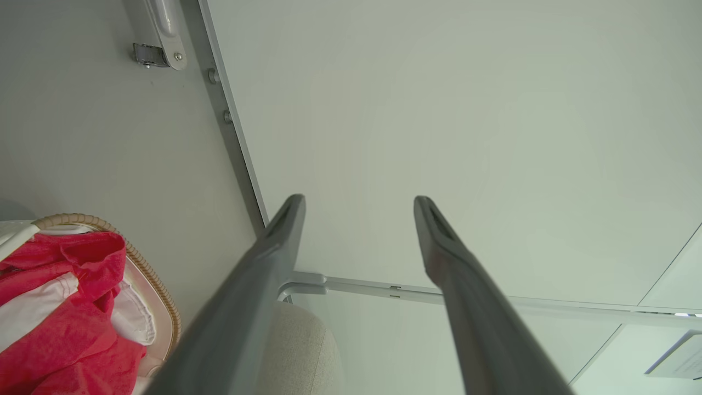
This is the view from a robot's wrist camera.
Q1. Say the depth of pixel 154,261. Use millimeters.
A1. Roughly 530 mm

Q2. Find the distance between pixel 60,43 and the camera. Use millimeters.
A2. Roughly 353 mm

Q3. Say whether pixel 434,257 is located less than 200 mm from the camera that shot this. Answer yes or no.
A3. Yes

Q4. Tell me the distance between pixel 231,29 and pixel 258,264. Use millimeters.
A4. Roughly 622 mm

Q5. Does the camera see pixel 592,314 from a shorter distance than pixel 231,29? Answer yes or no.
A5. No

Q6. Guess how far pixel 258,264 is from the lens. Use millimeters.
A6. Roughly 75 mm

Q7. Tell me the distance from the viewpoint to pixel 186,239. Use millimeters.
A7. Roughly 610 mm

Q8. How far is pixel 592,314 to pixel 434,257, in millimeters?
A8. Roughly 1017 mm

